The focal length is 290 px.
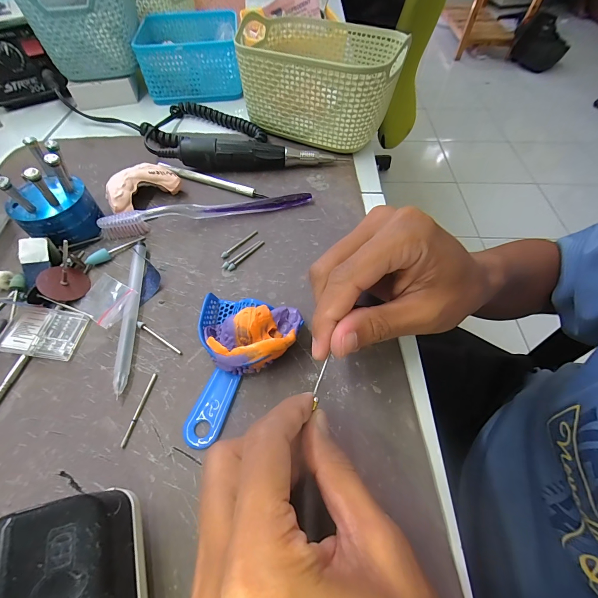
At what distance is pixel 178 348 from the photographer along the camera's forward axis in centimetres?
19.7

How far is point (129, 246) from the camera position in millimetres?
247

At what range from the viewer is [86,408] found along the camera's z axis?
173mm

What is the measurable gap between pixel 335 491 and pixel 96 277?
0.755ft

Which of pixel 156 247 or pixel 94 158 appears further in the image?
pixel 94 158

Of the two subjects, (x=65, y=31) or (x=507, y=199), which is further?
(x=507, y=199)

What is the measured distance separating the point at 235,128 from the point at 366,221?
0.882 feet

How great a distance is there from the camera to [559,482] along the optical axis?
0.28 meters

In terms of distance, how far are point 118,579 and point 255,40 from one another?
0.48 meters

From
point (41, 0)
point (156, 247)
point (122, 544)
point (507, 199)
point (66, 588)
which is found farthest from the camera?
point (507, 199)

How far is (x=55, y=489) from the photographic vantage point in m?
0.15

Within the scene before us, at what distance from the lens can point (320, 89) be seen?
0.28 m

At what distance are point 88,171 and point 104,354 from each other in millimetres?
229

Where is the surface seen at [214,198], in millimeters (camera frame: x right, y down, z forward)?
(-86, -101, 293)

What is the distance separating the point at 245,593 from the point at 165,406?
120 mm

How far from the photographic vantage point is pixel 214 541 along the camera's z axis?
0.324 ft

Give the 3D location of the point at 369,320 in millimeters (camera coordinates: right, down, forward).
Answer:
(35, 11, 151)

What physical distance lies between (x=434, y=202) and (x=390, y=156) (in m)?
0.34

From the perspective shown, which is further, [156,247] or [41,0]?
[41,0]

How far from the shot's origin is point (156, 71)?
1.192 ft

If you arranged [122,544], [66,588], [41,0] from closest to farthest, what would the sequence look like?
[66,588]
[122,544]
[41,0]

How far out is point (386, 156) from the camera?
5.278 ft

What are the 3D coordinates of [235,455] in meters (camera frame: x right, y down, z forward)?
(-0.027, 0.067, 0.123)
